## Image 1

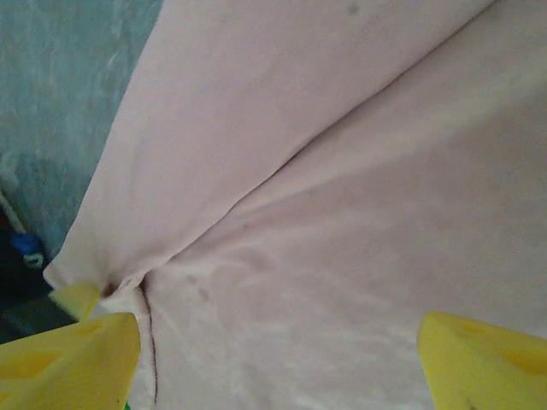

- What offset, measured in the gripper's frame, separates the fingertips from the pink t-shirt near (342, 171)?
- right: 0.029 metres, up: 0.019 metres, forward: 0.073 metres
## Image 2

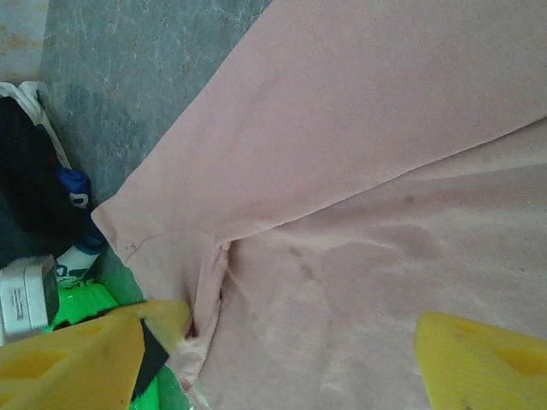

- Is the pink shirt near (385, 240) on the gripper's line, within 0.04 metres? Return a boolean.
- false
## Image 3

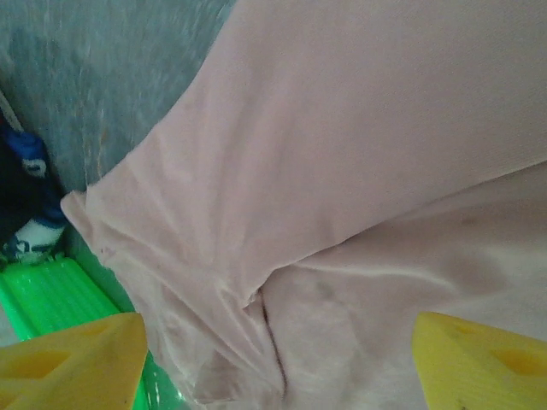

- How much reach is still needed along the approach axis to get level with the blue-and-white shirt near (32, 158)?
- 0.313 metres
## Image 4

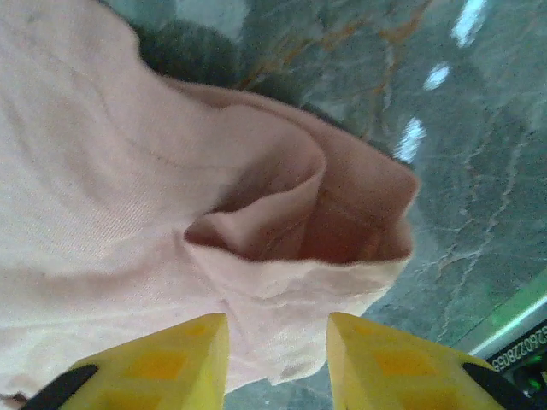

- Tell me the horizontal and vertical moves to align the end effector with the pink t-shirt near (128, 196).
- left: 0.049 metres, up: 0.027 metres
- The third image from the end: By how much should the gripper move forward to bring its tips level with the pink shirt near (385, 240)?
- 0.079 metres
